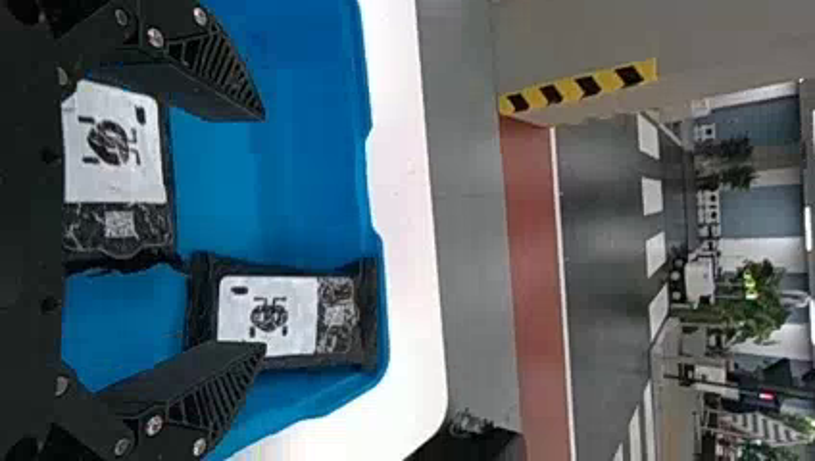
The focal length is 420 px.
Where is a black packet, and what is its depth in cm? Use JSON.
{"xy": [300, 312], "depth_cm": 29.5}
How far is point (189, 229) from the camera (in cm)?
29.5
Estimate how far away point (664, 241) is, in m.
6.966
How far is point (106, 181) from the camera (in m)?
0.225
